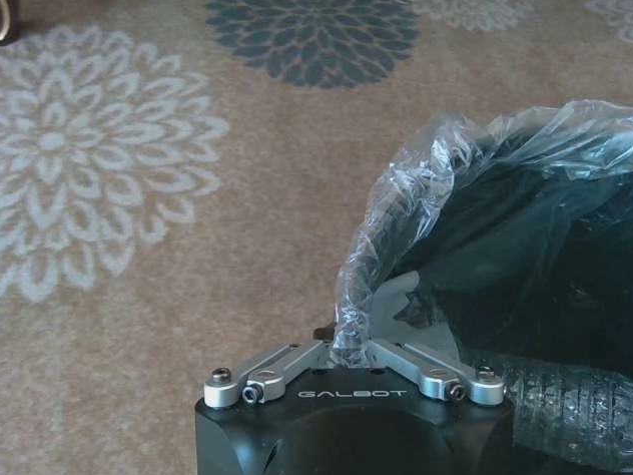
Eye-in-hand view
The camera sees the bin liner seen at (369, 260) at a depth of 6.5 in.
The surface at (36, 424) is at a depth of 14.8 in.
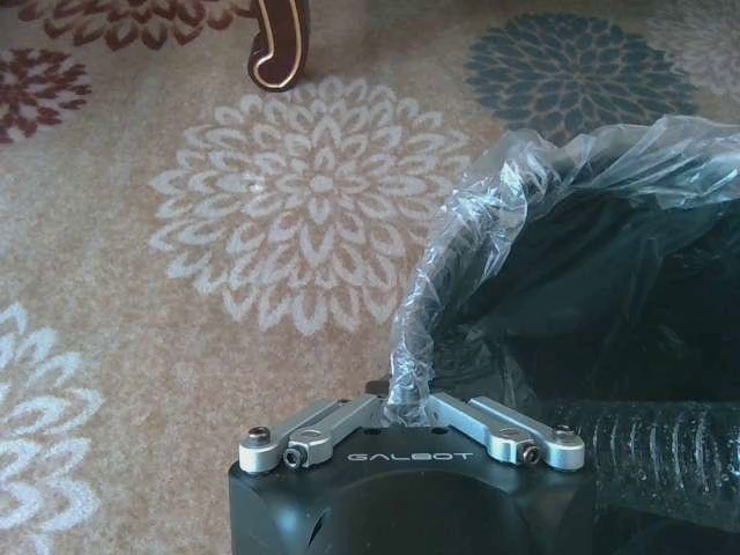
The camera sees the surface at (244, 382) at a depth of 19.0 in.
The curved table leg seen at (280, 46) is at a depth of 25.5 in.
